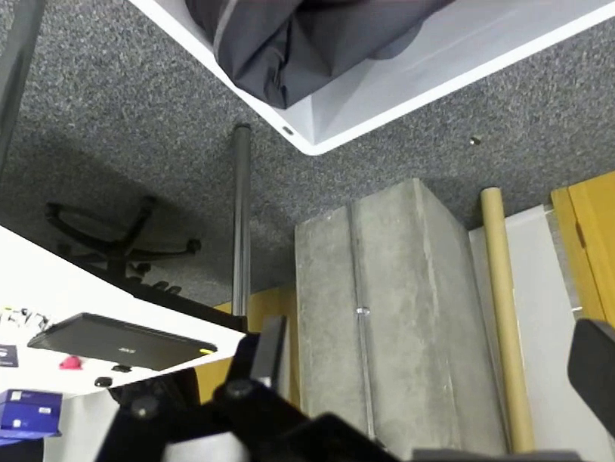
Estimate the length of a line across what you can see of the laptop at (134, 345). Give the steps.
Real size ≈ 37.1 cm
Opposite edges: (49, 327), (195, 359)
Apparent size = √((195 − 49)² + (359 − 327)²) = 149 px
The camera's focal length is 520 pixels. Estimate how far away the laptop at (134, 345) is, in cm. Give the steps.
Distance = focal length × real size / apparent size = 520 × 37.1 / 149 = 129.5 cm
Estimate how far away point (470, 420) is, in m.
1.647
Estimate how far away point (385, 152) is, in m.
1.814
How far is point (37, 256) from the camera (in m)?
0.898
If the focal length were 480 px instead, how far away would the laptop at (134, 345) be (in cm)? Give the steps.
Distance = focal length × real size / apparent size = 480 × 37.1 / 149 = 119.5 cm
